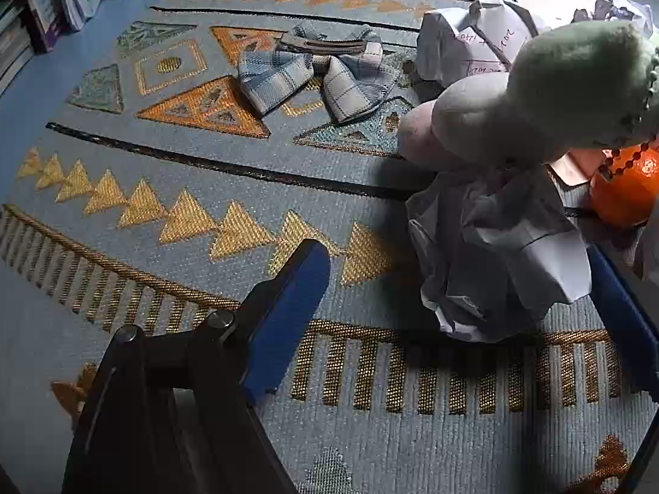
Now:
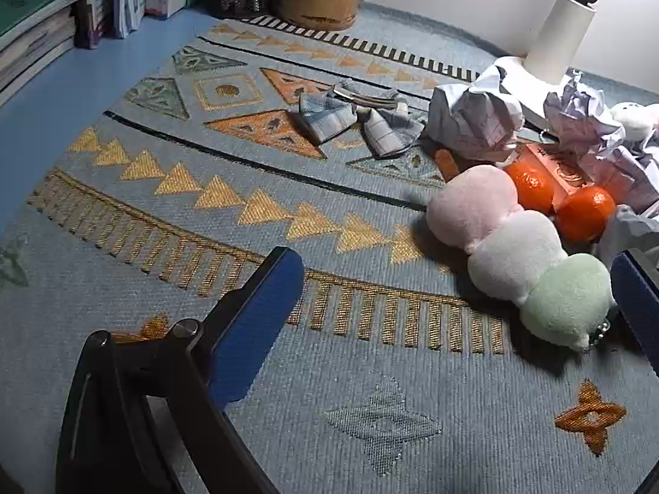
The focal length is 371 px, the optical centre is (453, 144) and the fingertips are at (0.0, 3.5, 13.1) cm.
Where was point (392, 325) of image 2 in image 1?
[336, 378]
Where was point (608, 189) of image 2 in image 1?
out of view
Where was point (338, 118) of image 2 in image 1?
[284, 77]
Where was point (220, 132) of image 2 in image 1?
[152, 121]
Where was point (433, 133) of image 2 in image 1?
[430, 70]
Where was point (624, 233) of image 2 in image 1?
out of view
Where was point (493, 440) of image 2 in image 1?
out of view
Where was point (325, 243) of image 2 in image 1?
[255, 262]
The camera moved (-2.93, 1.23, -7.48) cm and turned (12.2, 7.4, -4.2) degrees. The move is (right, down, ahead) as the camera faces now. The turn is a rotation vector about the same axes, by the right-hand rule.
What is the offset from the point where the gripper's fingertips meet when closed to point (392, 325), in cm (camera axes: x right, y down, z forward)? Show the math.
Same point in image 1: (336, 378)
Lens distortion: too large to triangulate
Depth ≈ 15.2 cm
Right of the camera ≈ -2.8 cm
Down from the camera ≈ 8.2 cm
From the fingertips = (right, down, depth) − fingertips = (-2.8, 8.2, 15.2) − (0.0, 3.5, 13.1) = (-2.8, 4.7, 2.1) cm
Between the fingers? no
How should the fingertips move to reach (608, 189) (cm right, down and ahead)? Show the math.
Same point in image 1: out of view, so can't triangulate
Depth ≈ 23.9 cm
Right of the camera ≈ 10.7 cm
Down from the camera ≈ 3.1 cm
From the fingertips = (right, down, depth) − fingertips = (10.7, 3.1, 23.9) − (0.0, 3.5, 13.1) = (10.7, -0.4, 10.8) cm
Between the fingers? no
